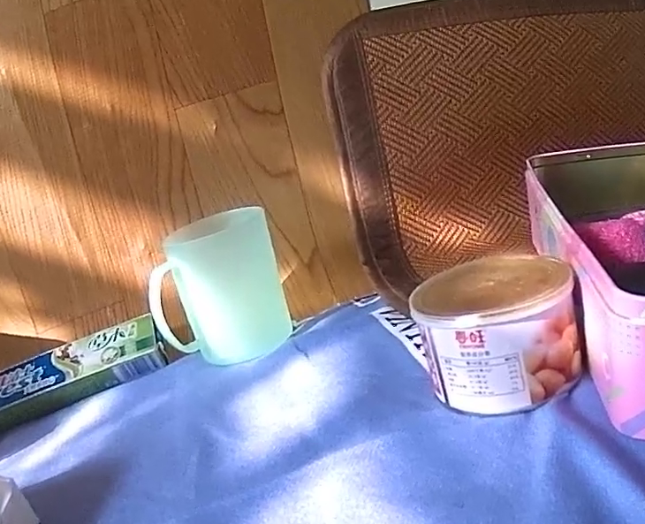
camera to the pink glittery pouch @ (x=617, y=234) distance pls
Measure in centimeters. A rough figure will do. 36 cm
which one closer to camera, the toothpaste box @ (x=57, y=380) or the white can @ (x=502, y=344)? the white can
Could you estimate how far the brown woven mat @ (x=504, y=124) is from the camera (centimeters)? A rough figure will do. 56 cm
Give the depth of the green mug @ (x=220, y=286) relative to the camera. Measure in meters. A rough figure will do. 0.47 m
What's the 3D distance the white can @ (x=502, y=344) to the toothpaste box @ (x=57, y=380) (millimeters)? 364 mm
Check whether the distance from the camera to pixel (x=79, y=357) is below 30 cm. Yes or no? no
